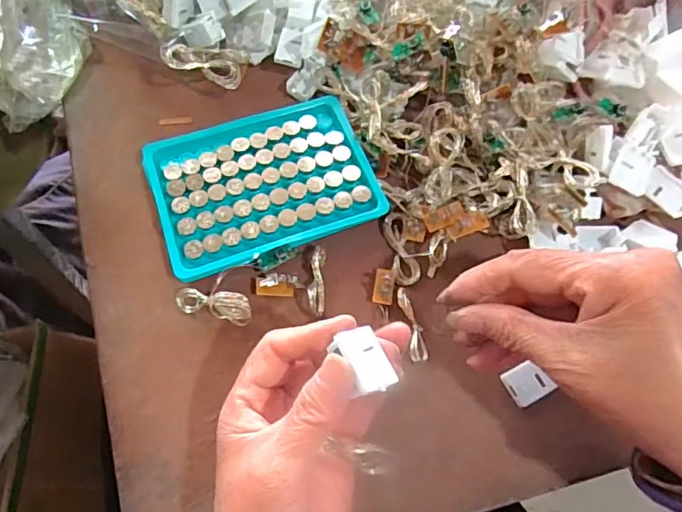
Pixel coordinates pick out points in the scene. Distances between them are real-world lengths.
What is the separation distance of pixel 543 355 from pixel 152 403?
194mm

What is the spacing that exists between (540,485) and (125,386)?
0.222m

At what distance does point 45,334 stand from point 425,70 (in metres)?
0.445

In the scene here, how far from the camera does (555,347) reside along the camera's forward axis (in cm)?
23.5

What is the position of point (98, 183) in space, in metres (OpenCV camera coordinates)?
(-0.159, -0.047, 0.324)

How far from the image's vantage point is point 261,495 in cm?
20.4

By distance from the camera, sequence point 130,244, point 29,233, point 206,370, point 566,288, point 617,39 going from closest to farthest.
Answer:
point 566,288 → point 206,370 → point 130,244 → point 617,39 → point 29,233

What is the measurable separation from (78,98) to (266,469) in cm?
29.1

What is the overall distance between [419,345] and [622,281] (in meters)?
0.111

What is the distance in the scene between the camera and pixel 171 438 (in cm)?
26.8

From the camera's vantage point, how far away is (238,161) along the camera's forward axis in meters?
0.322

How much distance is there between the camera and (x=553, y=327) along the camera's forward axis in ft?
0.783

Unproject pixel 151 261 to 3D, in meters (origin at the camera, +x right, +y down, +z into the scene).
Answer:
(-0.117, 0.003, 0.309)

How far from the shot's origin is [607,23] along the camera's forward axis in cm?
34.5

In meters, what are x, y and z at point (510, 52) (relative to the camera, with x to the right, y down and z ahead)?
(0.101, -0.124, 0.340)

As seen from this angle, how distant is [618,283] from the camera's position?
218mm

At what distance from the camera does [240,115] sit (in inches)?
14.03

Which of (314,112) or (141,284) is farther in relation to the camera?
(314,112)

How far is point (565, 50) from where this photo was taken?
33.9 cm

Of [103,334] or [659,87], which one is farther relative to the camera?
[659,87]

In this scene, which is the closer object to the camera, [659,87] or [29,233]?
[659,87]

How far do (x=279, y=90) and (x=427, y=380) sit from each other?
8.71 inches

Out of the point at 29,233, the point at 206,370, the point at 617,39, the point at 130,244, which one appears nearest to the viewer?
the point at 206,370
